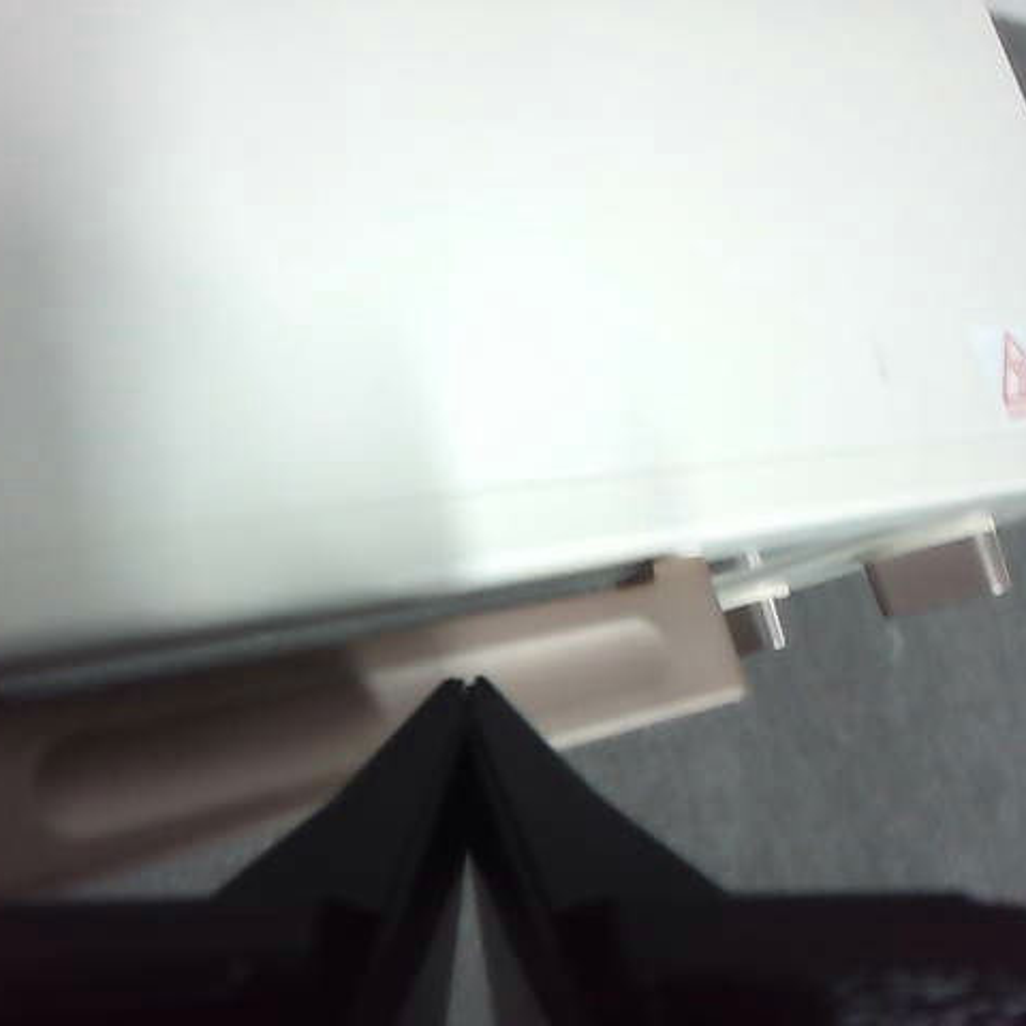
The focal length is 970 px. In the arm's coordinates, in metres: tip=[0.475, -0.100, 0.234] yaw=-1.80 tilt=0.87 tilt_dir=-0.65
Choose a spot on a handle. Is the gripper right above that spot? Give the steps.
Handle: pixel (323, 717)
Spot straight below the gripper: (175, 865)
Gap right in the picture: about -0.013 m, ignoring height (the point only appears right of the landing spot because of the viewpoint)
Gap up in the picture: about 0.007 m
Picture right, in the arm's axes = (cos(yaw), sin(yaw)) = (cos(-1.80), sin(-1.80)) = (-0.227, -0.974)
Picture up, in the arm's axes = (-sin(yaw), cos(yaw)) = (0.974, -0.227)
Move = gap right * picture right + gap up * picture up = -0.013 * (-0.227, -0.974) + 0.007 * (0.974, -0.227) = (0.010, 0.011) m
New position = tip + move = (0.475, -0.100) + (0.010, 0.011) = (0.485, -0.089) m
Length of the move = sqrt(0.010^2 + 0.011^2) = 0.015 m
Lined up (within 0.02 m)? 0.015 < 0.02, so yes
